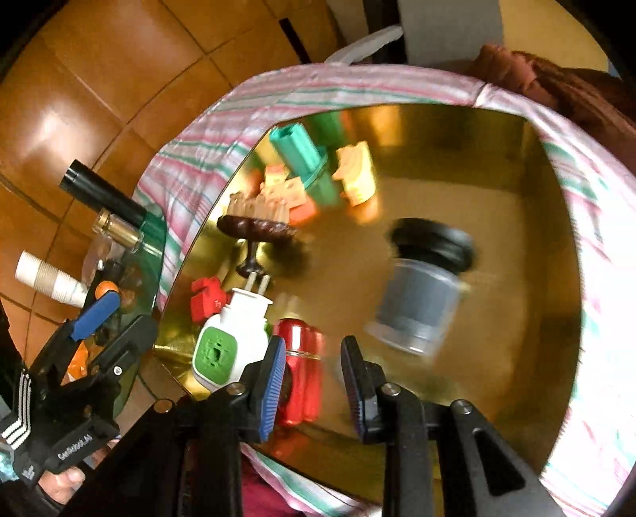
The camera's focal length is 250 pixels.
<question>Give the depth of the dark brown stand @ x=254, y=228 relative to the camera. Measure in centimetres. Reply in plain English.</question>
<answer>The dark brown stand @ x=254, y=228 appears at a camera distance of 16.9cm.</answer>
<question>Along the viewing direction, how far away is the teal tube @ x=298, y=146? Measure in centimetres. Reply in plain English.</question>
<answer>Measured from the camera, the teal tube @ x=298, y=146 is 21.1cm away.</answer>
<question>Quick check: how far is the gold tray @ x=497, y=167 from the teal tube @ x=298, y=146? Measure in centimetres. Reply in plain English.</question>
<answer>As the crow flies, the gold tray @ x=497, y=167 to the teal tube @ x=298, y=146 is 19.3cm.</answer>
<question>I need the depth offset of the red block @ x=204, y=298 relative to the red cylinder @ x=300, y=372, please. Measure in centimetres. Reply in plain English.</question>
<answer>How much farther the red block @ x=204, y=298 is than the red cylinder @ x=300, y=372 from the camera: 3.9cm.</answer>
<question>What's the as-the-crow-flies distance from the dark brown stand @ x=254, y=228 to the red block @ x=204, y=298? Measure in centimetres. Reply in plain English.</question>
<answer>The distance from the dark brown stand @ x=254, y=228 to the red block @ x=204, y=298 is 7.0cm.</answer>
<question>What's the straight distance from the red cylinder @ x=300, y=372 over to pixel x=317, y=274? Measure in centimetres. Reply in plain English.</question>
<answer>The actual distance between the red cylinder @ x=300, y=372 and pixel x=317, y=274 is close to 8.1cm.</answer>
